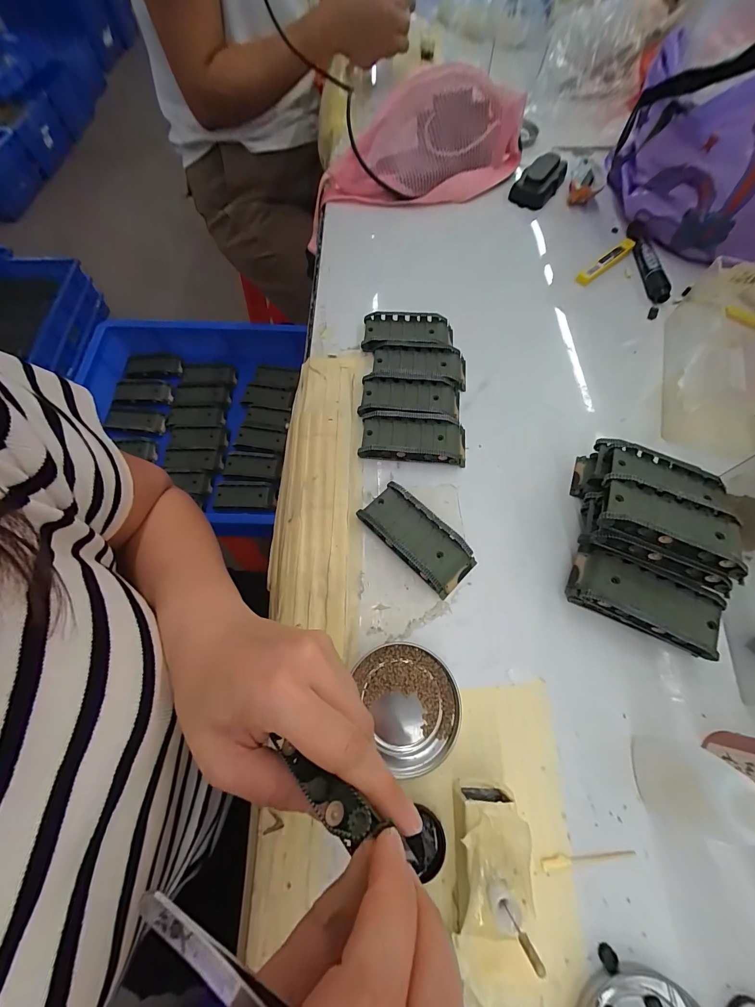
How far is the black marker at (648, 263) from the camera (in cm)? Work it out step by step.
Opposite edges: (629, 223), (664, 303)
Real size parallel to the image plane ≈ 10.7 cm
Apparent size = √((664 − 629)² + (303 − 223)²) = 87 px
Focal length ≈ 350 px
Depth = focal length × real size / apparent size = 350 × 10.7 / 87 = 43.0 cm
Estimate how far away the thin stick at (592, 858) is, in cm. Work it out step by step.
Opposite edges: (539, 868), (634, 851)
Real size parallel to the image plane ≈ 5.9 cm
Apparent size = √((634 − 539)² + (868 − 851)²) = 97 px
Depth = focal length × real size / apparent size = 350 × 5.9 / 97 = 21.3 cm
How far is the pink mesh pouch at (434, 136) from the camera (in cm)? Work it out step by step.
Opposite edges: (329, 165), (520, 159)
Real size parallel to the image plane ≈ 26.0 cm
Apparent size = √((520 − 329)² + (165 − 159)²) = 191 px
Depth = focal length × real size / apparent size = 350 × 26.0 / 191 = 47.6 cm
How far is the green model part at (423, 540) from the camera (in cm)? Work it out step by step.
Opposite edges: (376, 496), (462, 580)
Real size parallel to the image plane ≈ 9.9 cm
Apparent size = √((462 − 376)² + (580 − 496)²) = 120 px
Depth = focal length × real size / apparent size = 350 × 9.9 / 120 = 28.9 cm
